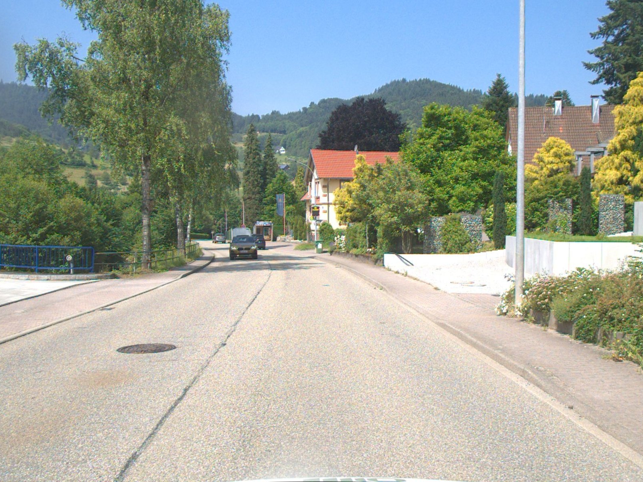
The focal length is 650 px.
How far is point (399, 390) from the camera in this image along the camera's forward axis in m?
6.64

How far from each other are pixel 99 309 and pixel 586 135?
54188mm

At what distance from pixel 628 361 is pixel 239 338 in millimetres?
5373

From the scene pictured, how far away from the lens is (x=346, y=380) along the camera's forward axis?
283 inches

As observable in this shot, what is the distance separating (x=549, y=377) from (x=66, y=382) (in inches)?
204

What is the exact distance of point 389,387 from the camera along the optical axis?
6.83 metres

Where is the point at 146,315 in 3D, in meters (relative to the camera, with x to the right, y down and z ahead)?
(-3.55, 1.43, 13.17)

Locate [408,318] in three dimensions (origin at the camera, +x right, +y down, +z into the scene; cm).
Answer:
(169, 144, 1263)

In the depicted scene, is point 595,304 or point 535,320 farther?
point 535,320

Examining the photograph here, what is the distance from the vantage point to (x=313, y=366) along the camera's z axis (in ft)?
25.8

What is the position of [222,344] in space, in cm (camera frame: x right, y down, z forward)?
(-142, 142, 931)

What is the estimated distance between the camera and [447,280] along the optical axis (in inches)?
827

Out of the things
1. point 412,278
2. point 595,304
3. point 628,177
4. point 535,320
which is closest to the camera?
point 595,304

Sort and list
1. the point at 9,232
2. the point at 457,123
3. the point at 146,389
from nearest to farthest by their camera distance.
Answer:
the point at 146,389
the point at 9,232
the point at 457,123

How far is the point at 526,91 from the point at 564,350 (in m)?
5.43

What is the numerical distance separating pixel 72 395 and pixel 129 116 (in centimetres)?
2059

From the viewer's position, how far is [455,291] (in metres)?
17.8

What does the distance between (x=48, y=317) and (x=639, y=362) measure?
10.5 m

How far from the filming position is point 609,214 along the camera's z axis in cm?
2884

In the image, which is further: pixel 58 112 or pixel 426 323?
pixel 58 112

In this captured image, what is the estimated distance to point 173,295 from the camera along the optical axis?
17.7m

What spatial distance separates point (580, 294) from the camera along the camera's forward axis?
9179 millimetres

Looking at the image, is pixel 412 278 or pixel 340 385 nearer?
pixel 340 385
